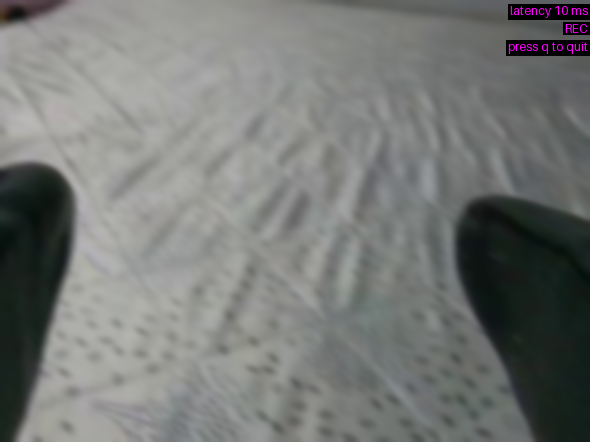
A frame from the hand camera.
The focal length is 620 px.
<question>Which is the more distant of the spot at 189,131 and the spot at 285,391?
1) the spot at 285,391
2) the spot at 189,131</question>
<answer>2</answer>
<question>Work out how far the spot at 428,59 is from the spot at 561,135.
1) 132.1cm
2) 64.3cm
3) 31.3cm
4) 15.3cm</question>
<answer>3</answer>
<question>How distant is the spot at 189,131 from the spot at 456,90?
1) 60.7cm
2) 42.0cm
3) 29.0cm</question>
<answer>2</answer>
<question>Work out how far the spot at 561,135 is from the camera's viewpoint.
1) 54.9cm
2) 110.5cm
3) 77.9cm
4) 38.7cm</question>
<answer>3</answer>
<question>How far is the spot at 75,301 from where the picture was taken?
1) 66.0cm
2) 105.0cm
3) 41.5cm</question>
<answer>3</answer>
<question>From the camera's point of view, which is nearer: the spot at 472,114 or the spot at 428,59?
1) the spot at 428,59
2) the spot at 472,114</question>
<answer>2</answer>
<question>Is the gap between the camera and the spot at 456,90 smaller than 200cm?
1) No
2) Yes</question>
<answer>2</answer>
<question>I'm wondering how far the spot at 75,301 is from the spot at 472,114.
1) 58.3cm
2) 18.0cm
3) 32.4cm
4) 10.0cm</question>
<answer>1</answer>
